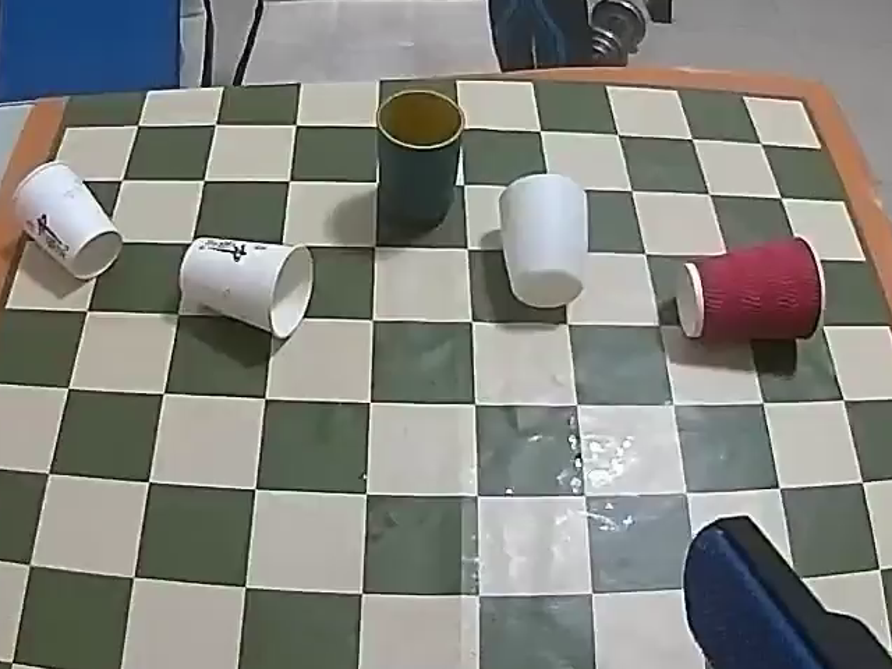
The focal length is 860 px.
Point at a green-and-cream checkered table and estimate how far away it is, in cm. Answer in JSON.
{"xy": [271, 513], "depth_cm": 58.4}
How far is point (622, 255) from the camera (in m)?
0.710
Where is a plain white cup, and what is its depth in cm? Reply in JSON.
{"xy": [545, 241], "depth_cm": 64.6}
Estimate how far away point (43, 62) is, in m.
1.229
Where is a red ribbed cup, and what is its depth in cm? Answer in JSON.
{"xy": [751, 290], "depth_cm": 60.6}
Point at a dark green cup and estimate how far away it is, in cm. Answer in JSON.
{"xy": [420, 160], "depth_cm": 67.0}
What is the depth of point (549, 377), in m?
0.642
